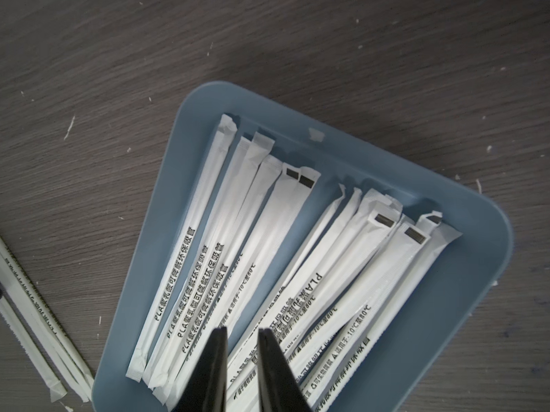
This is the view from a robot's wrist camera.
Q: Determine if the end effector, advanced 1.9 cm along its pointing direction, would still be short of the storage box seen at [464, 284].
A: yes
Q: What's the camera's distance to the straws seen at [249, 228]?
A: 16.8 cm
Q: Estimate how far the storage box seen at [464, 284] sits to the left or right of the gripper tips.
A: 11.9 cm to the right
